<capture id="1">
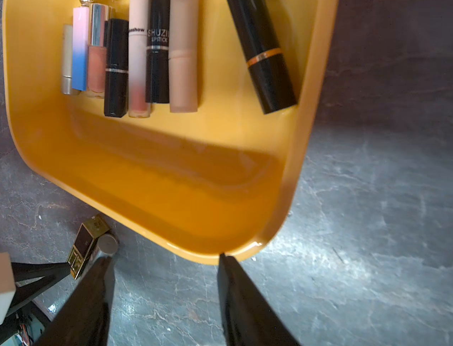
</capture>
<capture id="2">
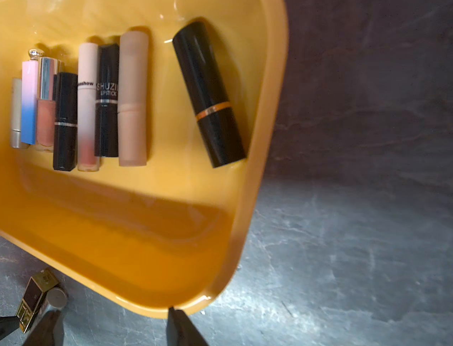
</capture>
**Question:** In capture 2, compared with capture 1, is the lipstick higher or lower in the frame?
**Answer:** lower

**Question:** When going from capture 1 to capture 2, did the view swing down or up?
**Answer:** up

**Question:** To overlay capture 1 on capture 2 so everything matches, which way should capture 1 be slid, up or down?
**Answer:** down

